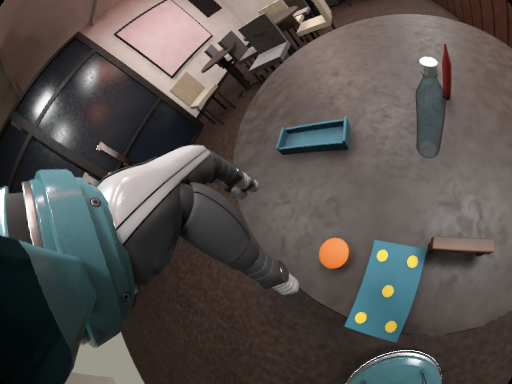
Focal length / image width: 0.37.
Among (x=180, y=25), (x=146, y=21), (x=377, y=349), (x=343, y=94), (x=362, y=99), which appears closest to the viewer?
(x=362, y=99)

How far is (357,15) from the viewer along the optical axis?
2009 millimetres

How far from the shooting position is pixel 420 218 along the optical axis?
0.792ft

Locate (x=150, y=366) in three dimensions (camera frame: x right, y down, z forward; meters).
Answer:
(-1.399, 2.315, 1.482)

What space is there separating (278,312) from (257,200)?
945mm

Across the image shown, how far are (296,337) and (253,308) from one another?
0.38 metres

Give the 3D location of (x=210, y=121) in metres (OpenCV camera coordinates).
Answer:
(-0.810, -1.256, 3.173)

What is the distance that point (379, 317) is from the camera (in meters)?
0.21

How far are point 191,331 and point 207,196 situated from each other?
1948mm

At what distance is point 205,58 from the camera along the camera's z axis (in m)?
3.57

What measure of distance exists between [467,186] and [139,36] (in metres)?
4.55

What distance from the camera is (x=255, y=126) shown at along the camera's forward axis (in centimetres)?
67.6

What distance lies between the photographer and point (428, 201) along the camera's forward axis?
0.788 ft

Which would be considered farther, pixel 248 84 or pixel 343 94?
pixel 248 84

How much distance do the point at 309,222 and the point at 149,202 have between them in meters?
0.36

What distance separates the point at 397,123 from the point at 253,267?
44.4cm

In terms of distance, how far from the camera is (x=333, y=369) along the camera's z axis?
0.67 metres

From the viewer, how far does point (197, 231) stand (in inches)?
3.25

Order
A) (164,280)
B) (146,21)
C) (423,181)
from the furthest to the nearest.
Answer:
(146,21) → (164,280) → (423,181)

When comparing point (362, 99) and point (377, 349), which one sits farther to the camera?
point (377, 349)

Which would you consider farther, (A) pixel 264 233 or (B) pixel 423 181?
(A) pixel 264 233

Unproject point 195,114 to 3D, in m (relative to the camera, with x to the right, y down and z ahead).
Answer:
(-1.246, -1.596, 3.572)

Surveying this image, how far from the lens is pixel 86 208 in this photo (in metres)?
0.04
